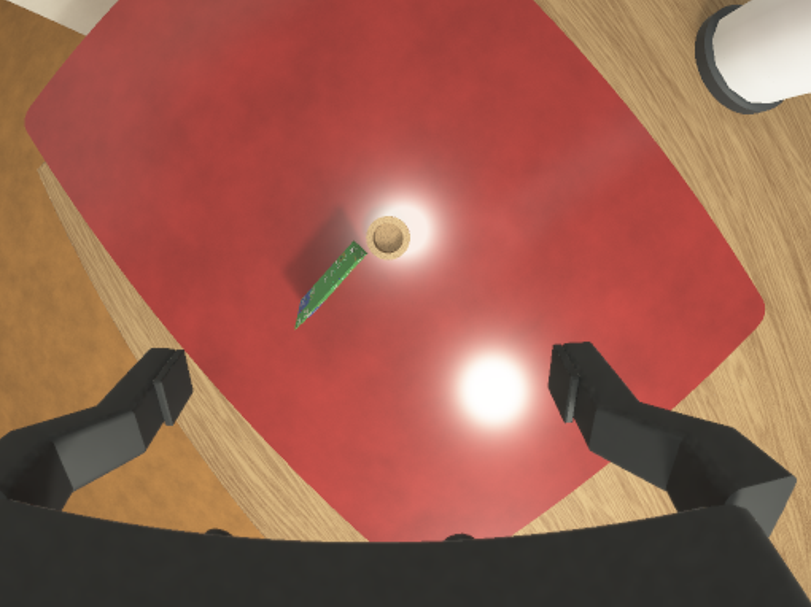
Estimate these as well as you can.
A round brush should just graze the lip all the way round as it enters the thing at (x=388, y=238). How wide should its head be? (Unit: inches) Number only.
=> 0.8
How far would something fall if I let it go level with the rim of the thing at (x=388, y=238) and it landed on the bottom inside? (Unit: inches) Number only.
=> 0.4
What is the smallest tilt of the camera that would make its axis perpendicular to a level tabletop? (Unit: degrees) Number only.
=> 11
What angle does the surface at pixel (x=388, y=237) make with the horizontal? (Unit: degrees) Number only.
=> 0
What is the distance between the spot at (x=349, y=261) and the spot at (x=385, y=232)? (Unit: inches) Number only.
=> 1.8
